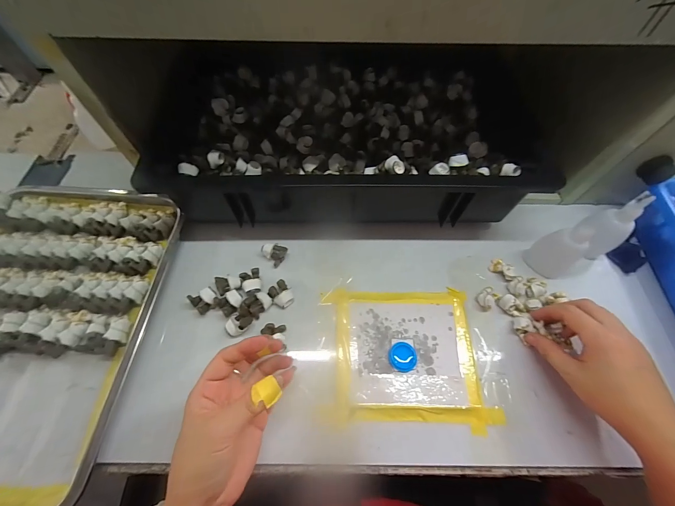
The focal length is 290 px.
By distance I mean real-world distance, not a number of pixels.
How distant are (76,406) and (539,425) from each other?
0.460 metres

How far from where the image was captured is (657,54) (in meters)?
0.281

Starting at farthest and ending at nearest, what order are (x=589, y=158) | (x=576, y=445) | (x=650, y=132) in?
(x=589, y=158) > (x=650, y=132) > (x=576, y=445)

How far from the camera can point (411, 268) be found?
37.0 cm

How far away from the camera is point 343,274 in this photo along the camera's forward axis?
366mm

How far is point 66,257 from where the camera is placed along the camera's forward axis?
0.342 meters

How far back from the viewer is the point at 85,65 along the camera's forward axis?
0.870ft

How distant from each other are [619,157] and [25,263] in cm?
71.5

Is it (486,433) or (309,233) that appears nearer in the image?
(486,433)

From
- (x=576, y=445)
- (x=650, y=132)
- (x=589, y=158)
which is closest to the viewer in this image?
(x=576, y=445)

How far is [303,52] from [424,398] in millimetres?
494

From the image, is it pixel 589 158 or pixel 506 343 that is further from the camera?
pixel 589 158

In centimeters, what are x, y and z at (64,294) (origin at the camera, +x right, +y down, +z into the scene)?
(-30.1, 4.6, 32.3)

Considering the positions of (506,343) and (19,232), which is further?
(19,232)

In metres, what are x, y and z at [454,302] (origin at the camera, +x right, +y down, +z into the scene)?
(0.138, 0.058, 0.346)

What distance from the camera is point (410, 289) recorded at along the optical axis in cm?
35.9

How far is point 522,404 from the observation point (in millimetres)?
299

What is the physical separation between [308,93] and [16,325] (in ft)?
1.495

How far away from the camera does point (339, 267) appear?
0.371m

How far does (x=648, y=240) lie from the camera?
0.375 metres

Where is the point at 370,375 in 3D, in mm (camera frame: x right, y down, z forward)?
(35, 129, 307)

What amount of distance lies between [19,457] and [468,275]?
49.5 centimetres

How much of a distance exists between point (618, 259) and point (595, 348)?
191mm
